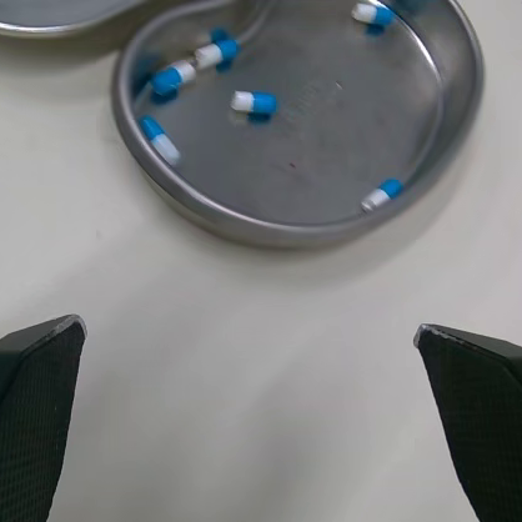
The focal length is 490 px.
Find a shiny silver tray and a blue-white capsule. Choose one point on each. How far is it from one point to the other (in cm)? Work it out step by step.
Shiny silver tray: pixel (379, 105), depth ≈ 21.3 cm
Blue-white capsule: pixel (150, 128), depth ≈ 17.0 cm
Gap in the image plane ≈ 9.9 cm
Depth gap = 21.3 - 17.0 = 4.3 cm
Total distance = sqrt(gap in the image plane^2 + depth gap^2) = sqrt(9.9^2 + 4.3^2) = 10.8 cm
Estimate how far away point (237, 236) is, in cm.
16.1
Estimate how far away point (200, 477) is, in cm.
14.2
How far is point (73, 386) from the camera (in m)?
0.095
